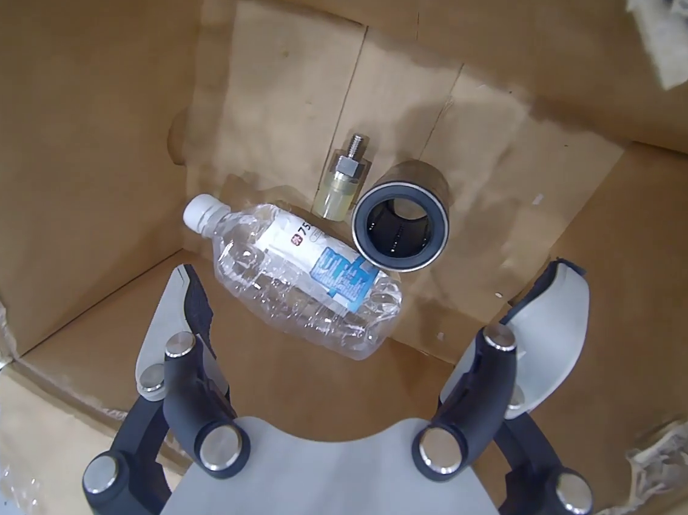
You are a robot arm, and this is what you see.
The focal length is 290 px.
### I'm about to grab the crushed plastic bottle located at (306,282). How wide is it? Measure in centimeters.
8.5 cm

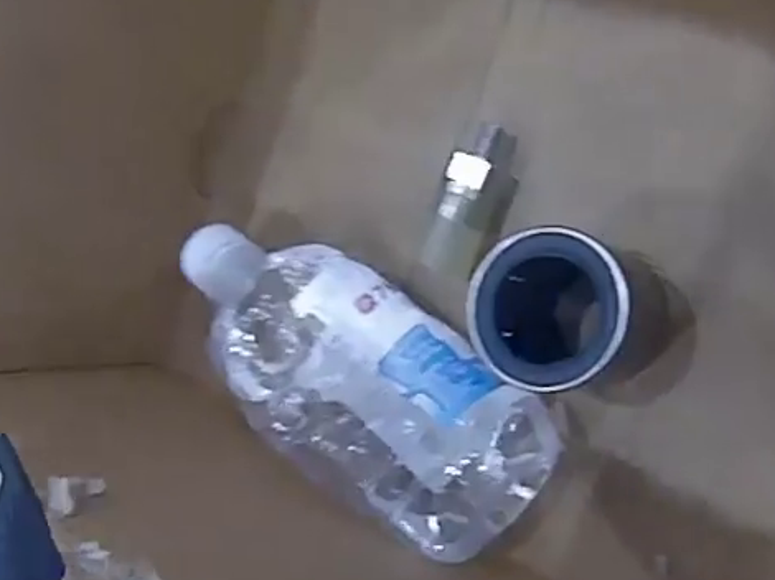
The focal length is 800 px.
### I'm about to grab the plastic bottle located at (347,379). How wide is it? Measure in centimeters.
7.9 cm

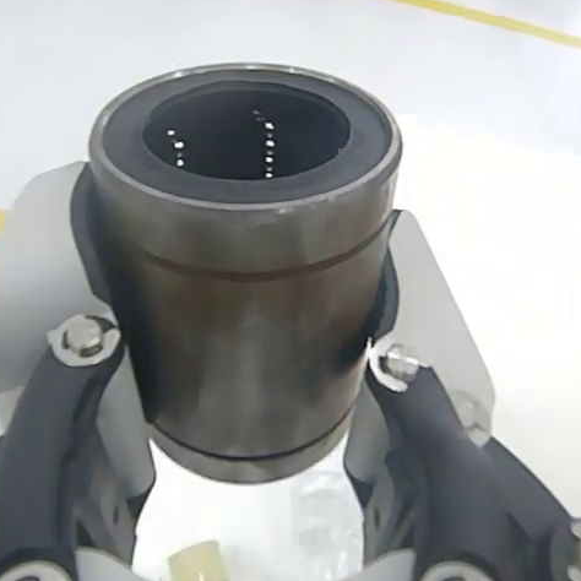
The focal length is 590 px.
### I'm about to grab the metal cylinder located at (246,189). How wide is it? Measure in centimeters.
4.6 cm

